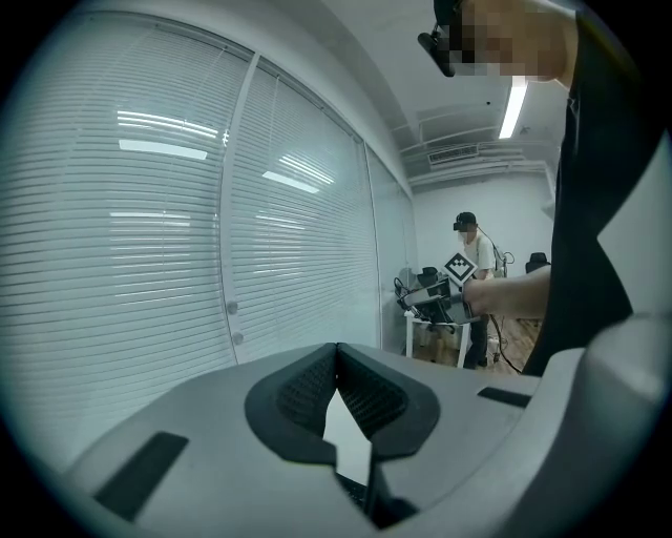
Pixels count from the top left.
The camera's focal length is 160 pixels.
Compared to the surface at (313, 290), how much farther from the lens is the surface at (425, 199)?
approx. 2.29 m

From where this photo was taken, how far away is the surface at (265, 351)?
approx. 0.51 m

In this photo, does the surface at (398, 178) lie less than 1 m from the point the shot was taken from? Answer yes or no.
no

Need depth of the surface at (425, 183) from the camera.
approx. 2.81 m

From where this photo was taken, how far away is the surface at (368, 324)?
approx. 1.19 m

